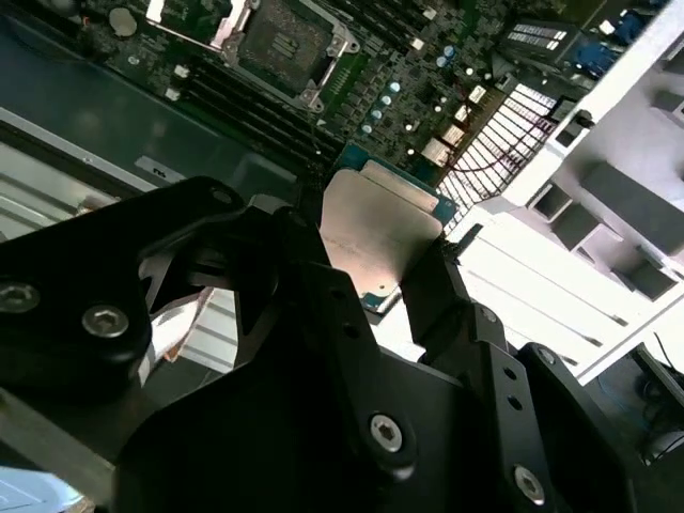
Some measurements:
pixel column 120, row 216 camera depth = 8.4 centimeters
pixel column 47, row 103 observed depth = 34.9 centimeters
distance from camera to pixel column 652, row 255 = 43.8 centimeters
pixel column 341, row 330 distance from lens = 7.7 centimeters
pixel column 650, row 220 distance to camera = 32.5 centimeters
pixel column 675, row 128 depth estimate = 38.4 centimeters
